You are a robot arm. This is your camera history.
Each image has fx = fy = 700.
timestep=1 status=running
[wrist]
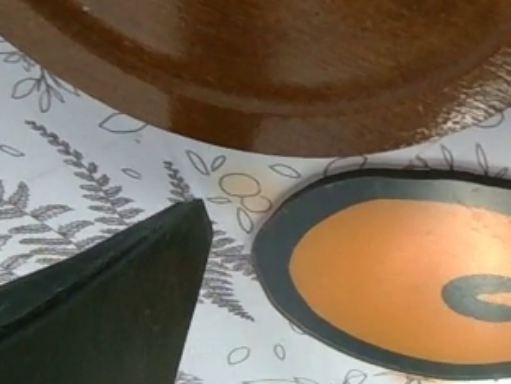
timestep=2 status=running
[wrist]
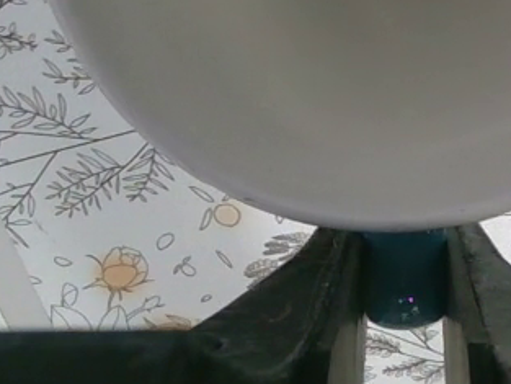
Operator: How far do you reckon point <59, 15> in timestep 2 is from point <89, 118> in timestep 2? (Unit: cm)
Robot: 16.5 centimetres
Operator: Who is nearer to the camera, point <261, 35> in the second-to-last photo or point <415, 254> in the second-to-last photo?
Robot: point <261, 35> in the second-to-last photo
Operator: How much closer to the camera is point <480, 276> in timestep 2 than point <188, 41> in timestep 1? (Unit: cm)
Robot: 2.4 centimetres
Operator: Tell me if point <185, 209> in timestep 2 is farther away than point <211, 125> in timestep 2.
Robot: yes
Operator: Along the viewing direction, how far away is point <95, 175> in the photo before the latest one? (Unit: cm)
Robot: 16.5 centimetres
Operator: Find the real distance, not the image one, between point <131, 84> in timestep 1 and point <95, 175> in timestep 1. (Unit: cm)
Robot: 4.4 centimetres
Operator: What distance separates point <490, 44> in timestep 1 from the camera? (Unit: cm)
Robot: 10.4 centimetres
